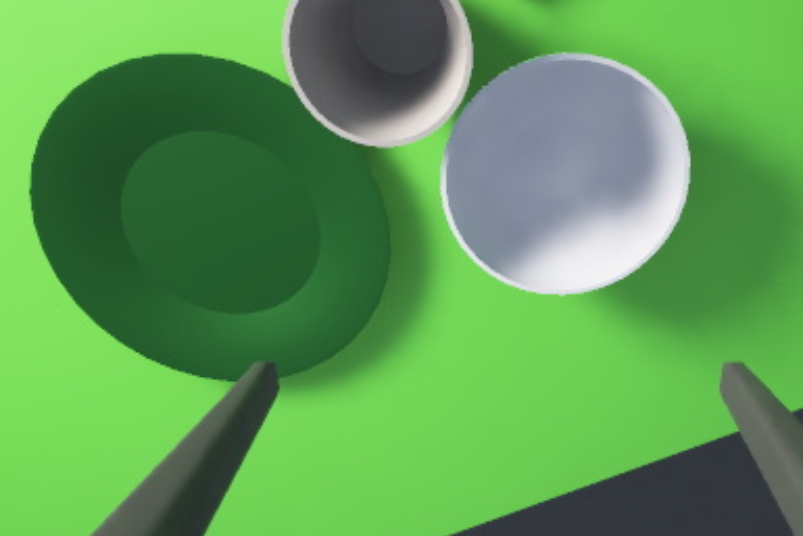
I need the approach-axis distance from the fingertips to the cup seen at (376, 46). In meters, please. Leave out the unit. 0.312
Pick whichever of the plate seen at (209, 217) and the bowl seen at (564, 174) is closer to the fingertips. bowl
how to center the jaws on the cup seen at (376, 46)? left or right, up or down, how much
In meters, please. 0.071 to the left, 0.033 up
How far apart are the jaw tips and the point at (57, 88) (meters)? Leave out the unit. 0.410
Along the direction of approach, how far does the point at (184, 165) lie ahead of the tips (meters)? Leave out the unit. 0.313
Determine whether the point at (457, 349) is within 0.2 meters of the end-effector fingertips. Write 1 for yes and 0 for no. 0
